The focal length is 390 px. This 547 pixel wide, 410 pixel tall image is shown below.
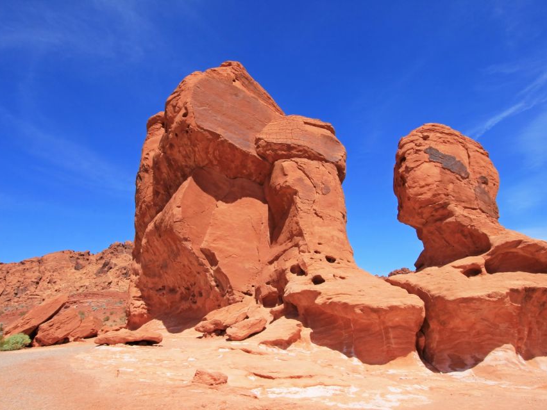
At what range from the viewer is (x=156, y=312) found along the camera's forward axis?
47.4 ft

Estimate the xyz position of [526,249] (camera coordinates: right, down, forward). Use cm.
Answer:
(618, 109, 973)

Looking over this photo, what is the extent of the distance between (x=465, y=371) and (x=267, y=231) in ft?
23.0

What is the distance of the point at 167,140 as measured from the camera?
14170 mm

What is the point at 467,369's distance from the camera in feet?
26.6

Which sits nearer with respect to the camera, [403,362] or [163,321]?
[403,362]

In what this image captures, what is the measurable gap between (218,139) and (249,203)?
236 cm

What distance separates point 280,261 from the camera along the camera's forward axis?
11.5m

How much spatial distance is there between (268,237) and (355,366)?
5.83 m

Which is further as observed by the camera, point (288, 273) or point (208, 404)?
point (288, 273)

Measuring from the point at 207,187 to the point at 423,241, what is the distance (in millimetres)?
7119

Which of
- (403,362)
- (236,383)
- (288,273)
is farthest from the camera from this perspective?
(288,273)

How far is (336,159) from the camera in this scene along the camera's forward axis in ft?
46.2

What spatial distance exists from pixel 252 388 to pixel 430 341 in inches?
192

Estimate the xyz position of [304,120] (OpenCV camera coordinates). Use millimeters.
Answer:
(1157, -3143, 14599)

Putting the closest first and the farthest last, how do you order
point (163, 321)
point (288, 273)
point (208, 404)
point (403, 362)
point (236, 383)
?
point (208, 404)
point (236, 383)
point (403, 362)
point (288, 273)
point (163, 321)

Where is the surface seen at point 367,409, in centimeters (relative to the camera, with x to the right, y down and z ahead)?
(126, 274, 530)

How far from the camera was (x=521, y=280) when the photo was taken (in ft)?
29.3

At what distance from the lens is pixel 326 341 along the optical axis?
8771mm

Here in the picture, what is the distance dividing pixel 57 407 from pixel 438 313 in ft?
24.5

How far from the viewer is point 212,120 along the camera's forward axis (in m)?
13.2

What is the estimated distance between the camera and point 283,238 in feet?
39.8
